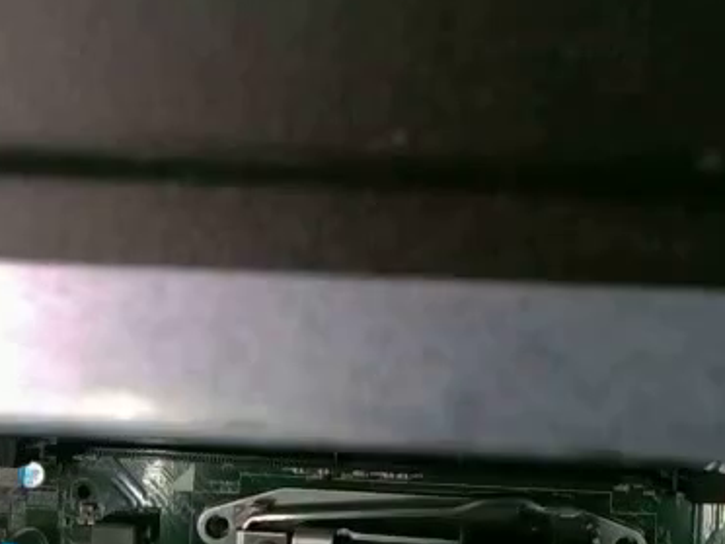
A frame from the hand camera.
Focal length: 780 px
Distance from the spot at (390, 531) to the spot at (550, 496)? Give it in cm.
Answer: 3.8 cm
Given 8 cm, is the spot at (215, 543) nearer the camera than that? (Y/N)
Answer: N
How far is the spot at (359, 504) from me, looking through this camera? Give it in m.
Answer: 0.181 m
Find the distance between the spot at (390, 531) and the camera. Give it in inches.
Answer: 7.0 in
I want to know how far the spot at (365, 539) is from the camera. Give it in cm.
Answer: 17.8 cm
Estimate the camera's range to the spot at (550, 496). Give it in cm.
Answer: 17.6 cm
